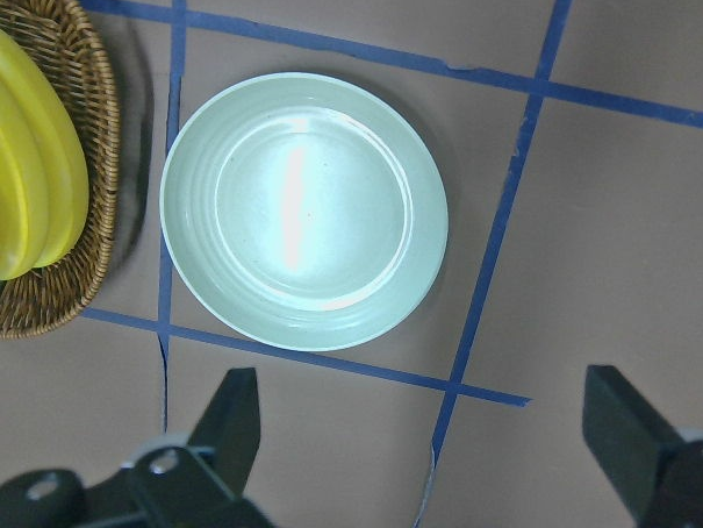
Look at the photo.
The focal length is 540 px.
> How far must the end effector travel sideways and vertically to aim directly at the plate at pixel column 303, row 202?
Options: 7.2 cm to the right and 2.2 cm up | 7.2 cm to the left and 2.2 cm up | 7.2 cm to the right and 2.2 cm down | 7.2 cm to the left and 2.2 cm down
7.2 cm to the left and 2.2 cm up
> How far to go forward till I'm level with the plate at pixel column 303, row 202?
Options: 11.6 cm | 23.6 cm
23.6 cm
